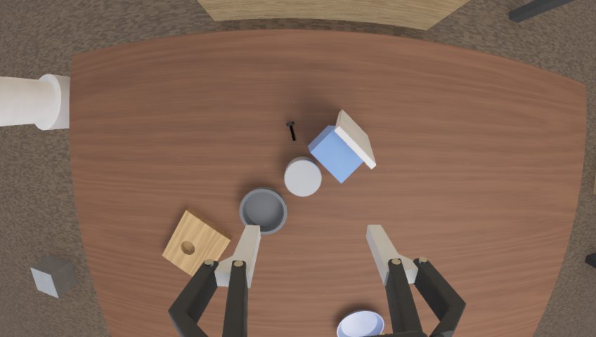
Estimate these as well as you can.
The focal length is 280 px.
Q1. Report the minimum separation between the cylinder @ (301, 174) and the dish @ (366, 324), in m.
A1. 0.191 metres.

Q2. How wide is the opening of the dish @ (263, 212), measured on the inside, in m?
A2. 0.050 metres.

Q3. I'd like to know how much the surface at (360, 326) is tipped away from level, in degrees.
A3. 0°.

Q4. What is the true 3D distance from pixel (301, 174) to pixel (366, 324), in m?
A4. 0.258 metres.

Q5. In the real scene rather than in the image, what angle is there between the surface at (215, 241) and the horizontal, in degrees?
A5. 0°.

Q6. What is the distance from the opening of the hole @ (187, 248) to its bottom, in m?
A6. 0.011 metres.

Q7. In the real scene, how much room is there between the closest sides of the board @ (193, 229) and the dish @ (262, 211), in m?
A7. 0.031 metres.

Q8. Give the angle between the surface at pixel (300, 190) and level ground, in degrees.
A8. 0°.

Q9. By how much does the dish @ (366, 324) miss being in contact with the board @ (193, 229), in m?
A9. 0.194 metres.

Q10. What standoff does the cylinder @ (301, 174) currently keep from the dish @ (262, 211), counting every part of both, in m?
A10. 0.014 metres.

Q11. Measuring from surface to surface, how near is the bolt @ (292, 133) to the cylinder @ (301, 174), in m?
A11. 0.020 metres.

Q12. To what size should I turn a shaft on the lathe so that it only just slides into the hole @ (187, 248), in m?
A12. 0.021 metres.

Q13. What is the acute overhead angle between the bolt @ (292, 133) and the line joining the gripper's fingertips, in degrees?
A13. 76°.

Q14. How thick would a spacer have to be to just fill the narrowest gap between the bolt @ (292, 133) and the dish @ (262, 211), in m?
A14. 0.062 metres.

